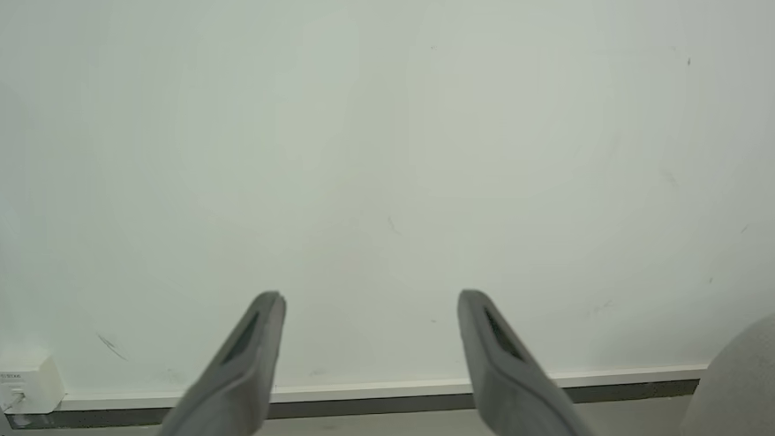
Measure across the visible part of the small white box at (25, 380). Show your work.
True size ≈ 10.6 cm
Opposite edges: (15, 354), (38, 413)
Size in the image = √((38 − 15)² + (413 − 354)²) = 63 px
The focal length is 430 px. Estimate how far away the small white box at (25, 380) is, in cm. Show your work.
Depth = focal length × true size ÷ size in the image = 430 × 10.6 ÷ 63 = 72.3 cm
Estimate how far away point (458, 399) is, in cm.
80.2
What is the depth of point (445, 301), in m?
0.712
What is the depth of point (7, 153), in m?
0.572
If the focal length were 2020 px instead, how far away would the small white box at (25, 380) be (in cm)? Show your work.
Depth = focal length × true size ÷ size in the image = 2020 × 10.6 ÷ 63 = 339.9 cm
